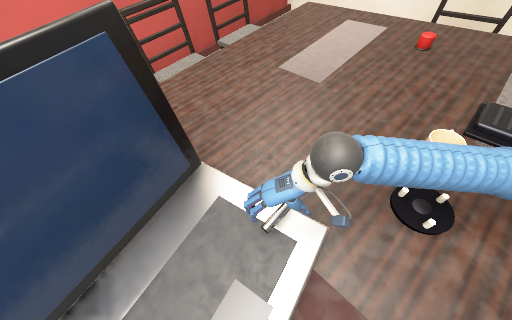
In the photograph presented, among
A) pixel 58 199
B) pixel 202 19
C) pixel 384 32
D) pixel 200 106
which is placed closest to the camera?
pixel 58 199

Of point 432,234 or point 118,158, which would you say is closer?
point 118,158

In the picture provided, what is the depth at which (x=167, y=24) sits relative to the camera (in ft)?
7.824

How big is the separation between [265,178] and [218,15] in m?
2.942

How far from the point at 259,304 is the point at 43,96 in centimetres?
56.2

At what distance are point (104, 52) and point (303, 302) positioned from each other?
655 mm

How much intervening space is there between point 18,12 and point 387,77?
268.4cm

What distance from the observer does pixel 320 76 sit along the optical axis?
1.001 m

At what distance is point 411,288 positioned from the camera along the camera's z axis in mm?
470

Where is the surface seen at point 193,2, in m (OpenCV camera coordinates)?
(-0.754, -1.900, 2.460)

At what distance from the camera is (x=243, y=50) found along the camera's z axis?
125.3cm

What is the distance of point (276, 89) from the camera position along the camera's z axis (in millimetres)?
980

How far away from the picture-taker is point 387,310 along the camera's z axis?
45.2 centimetres

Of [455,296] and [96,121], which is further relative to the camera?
[455,296]

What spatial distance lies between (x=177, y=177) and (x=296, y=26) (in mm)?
1313

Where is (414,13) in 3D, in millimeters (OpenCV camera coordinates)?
(1911, -1766, 2458)

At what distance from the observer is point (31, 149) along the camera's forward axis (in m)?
0.328

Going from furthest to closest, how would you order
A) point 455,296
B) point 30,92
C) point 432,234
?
point 432,234
point 455,296
point 30,92

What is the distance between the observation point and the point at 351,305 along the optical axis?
0.462m

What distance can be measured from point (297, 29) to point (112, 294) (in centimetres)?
159.2

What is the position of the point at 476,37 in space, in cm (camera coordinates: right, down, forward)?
(114.6, -63.7, 106.0)

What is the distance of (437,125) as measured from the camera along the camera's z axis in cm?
74.4
